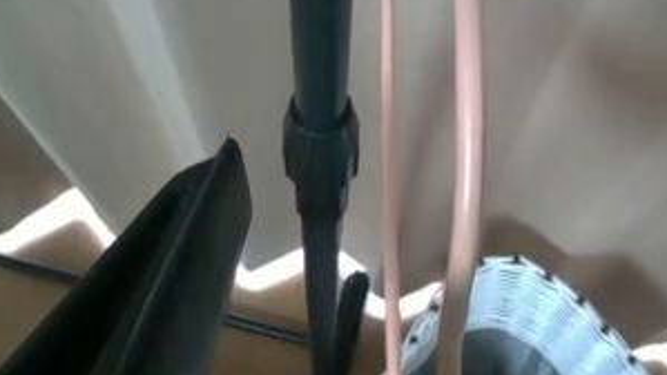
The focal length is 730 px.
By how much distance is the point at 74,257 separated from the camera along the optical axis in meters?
1.061

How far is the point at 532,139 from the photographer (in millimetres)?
652

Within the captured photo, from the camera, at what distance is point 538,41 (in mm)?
527

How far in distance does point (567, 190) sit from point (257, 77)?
32.4 cm

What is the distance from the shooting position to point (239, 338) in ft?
3.341

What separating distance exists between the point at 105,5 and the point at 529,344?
1.662ft

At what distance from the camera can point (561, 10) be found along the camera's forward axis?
49.1 centimetres

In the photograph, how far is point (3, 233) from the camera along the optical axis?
41.96 inches

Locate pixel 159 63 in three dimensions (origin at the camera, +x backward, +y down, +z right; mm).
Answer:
(-688, -111, -151)

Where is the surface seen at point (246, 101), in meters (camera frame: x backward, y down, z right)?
(-0.724, -0.082, -0.080)

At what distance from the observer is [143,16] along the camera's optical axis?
62.0 centimetres

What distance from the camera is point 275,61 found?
655 mm

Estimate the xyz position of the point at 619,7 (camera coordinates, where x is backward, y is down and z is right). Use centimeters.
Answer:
(-47.5, -12.4, 19.6)

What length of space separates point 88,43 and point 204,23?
0.099 meters

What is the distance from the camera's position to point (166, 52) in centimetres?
67.6
